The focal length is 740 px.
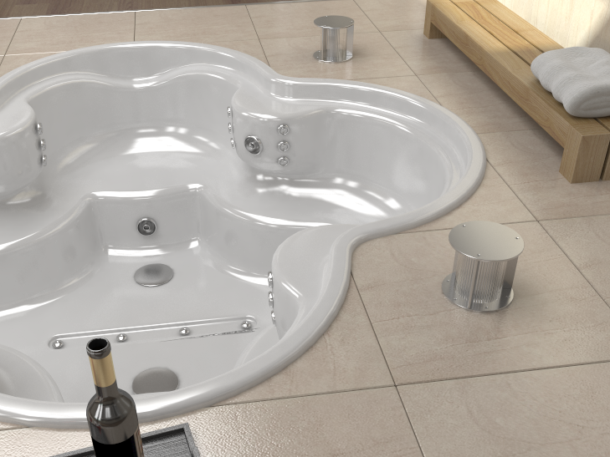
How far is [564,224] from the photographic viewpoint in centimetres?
184

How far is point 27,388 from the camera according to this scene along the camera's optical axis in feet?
6.18

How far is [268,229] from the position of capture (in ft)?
8.58

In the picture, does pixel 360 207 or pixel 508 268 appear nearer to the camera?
pixel 508 268

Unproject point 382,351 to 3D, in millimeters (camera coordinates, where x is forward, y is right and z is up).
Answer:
(1441, 151, -239)

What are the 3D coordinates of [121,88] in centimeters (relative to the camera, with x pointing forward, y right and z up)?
(294, -73, 55)

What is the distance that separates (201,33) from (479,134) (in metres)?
1.36

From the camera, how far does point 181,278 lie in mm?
2716

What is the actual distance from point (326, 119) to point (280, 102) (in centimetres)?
17

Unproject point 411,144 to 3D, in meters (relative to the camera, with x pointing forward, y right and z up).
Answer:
(2.44, 0.34, 0.27)

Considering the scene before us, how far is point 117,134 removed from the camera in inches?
119

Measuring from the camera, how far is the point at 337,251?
5.56 feet

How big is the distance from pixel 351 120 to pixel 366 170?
187 mm

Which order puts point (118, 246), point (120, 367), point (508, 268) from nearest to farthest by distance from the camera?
point (508, 268) → point (120, 367) → point (118, 246)

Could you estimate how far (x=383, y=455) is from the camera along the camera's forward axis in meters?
1.22

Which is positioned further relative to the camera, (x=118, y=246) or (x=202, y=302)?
(x=118, y=246)

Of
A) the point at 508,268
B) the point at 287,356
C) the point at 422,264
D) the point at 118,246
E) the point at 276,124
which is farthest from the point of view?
the point at 118,246

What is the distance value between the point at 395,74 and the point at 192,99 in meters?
0.82

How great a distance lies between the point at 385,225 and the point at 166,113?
151cm

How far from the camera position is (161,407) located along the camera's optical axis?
1.28 meters

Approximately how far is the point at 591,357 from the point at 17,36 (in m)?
2.61

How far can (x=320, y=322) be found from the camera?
1481 mm

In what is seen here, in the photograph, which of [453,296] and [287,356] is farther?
[453,296]
